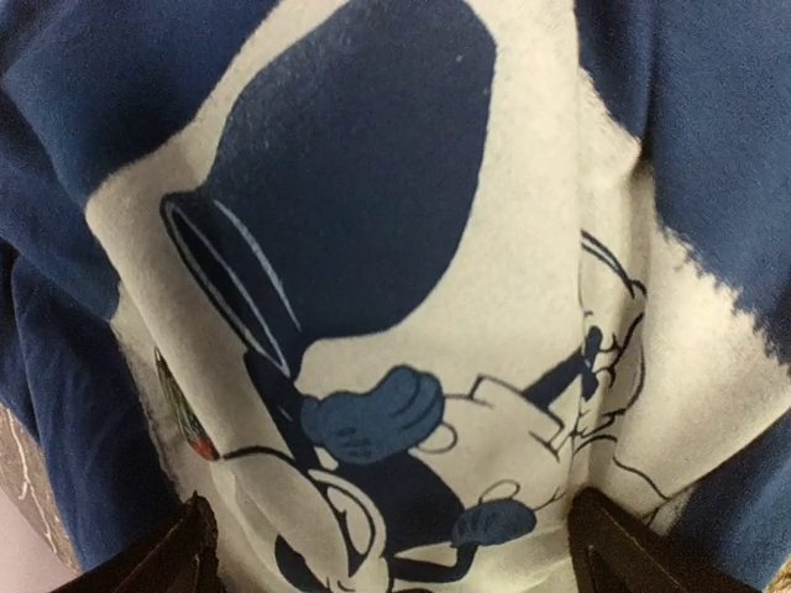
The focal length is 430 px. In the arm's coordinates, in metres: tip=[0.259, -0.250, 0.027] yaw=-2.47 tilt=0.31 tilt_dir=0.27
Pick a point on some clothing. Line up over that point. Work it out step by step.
Clothing: pixel (449, 256)
Where the gripper would land: (394, 522)
Offset right in the image ≈ 0.011 m
Offset up in the image ≈ 0.065 m
Image right, in the arm's axes = (cos(yaw), sin(yaw)) = (cos(-2.47), sin(-2.47)) = (-0.783, -0.622)
Image up, in the arm's axes = (-sin(yaw), cos(yaw)) = (0.622, -0.783)
Move = offset right × image right + offset up × image up = 0.011 × (-0.783, -0.622) + 0.065 × (0.622, -0.783) = (0.032, -0.058) m
Goal = tip + move = (0.259, -0.250) + (0.032, -0.058) = (0.291, -0.308) m
Length of the move = √(0.032² + (-0.058)²) = 0.066 m
Lined up to begin with (within 0.02 m)? 0.066 ≥ 0.02, so no
